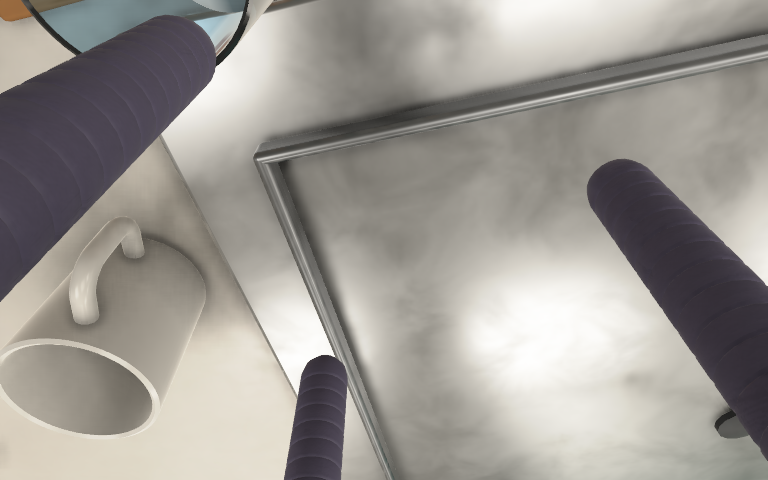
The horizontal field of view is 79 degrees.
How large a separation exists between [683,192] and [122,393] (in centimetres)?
35.9

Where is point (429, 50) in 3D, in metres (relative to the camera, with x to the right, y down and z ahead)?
(0.022, -0.091, 0.226)

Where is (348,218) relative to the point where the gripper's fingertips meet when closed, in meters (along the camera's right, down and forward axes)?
(-0.020, -0.007, 0.140)

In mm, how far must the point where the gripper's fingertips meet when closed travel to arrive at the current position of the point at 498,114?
116

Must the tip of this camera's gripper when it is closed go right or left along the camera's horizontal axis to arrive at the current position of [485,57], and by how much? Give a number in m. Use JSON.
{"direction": "right", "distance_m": 0.051}

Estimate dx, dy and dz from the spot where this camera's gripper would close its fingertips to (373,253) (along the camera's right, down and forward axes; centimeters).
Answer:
(-0.5, 1.5, 15.5)

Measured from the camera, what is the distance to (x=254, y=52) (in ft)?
0.742

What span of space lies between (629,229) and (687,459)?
0.445m

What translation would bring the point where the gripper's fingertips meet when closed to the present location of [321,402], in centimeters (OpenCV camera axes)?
(-1.9, 5.9, 1.2)

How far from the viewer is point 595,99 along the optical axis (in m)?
0.240

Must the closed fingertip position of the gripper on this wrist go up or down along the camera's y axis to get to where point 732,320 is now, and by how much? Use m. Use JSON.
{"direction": "down", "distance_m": 0.020}

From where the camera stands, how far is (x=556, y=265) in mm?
302

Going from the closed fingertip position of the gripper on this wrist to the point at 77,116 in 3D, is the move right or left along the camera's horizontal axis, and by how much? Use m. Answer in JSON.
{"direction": "left", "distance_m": 0.038}

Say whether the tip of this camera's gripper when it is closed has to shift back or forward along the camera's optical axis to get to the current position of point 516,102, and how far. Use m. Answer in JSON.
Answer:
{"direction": "forward", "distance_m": 0.082}

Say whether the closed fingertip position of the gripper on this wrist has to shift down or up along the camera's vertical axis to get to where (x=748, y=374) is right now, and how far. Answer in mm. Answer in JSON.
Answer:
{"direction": "down", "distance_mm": 27}

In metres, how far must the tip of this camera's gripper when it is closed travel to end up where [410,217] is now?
0.141

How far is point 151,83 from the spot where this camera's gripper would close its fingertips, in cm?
7.6

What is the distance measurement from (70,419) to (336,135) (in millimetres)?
226

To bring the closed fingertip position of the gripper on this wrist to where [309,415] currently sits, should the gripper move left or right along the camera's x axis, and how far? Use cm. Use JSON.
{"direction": "left", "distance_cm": 2.2}

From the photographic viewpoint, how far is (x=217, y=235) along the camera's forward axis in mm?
288
